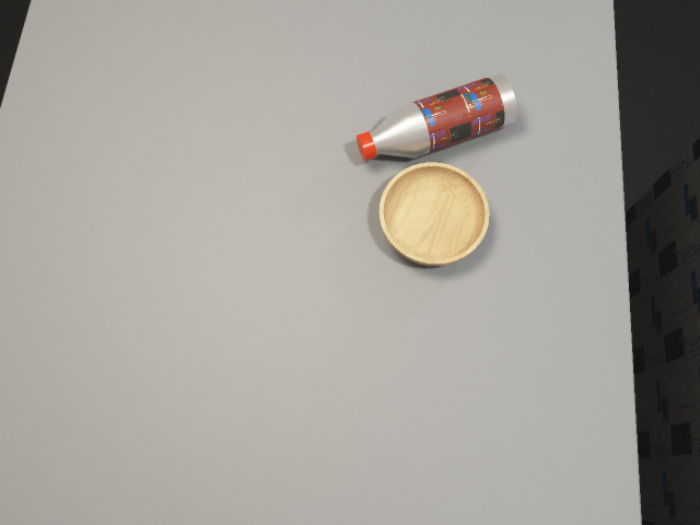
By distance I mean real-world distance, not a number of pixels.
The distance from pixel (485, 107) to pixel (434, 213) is 13cm.
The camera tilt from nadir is 19 deg.
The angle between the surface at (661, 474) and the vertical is 0 deg.
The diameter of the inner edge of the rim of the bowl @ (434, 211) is 11cm.
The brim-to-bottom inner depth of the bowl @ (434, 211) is 3cm.
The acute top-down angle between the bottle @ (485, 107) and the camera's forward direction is 70 deg.
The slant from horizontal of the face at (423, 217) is 0 deg.
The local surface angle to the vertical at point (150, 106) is 90 deg.
